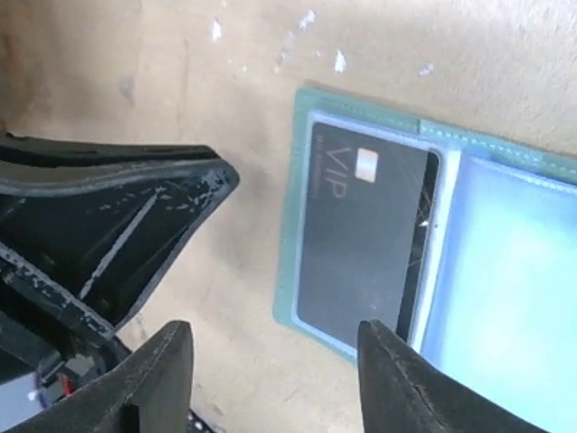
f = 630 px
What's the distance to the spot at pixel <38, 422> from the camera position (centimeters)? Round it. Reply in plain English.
It's roughly 9 cm from the lens.

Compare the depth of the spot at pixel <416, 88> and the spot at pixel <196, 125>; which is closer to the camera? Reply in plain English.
The spot at pixel <416, 88> is nearer the lens.

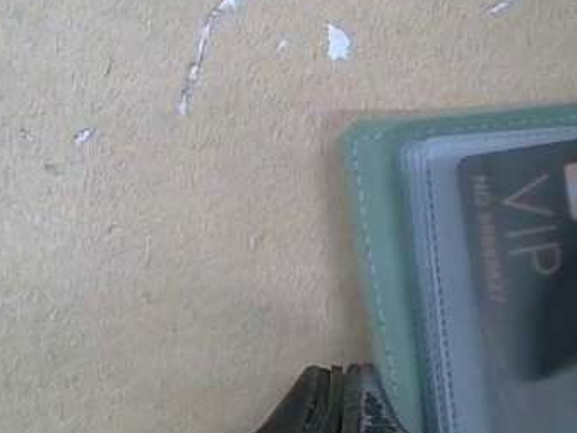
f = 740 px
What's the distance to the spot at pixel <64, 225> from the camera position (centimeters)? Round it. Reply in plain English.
It's roughly 15 cm from the lens.

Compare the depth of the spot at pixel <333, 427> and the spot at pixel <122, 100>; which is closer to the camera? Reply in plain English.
The spot at pixel <333, 427> is nearer the lens.

